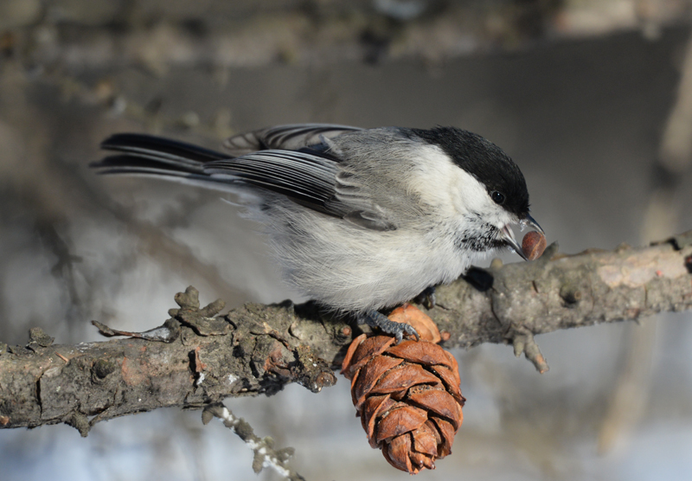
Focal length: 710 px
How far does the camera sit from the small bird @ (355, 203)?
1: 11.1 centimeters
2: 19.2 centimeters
2
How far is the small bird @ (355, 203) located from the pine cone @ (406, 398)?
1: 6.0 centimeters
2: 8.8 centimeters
1
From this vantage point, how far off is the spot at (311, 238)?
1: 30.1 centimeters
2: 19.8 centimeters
2
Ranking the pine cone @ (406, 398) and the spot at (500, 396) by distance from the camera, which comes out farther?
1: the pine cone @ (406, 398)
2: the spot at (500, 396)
2
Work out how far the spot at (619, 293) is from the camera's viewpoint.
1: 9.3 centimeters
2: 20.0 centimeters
2
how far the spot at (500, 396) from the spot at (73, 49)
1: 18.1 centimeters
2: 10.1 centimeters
1
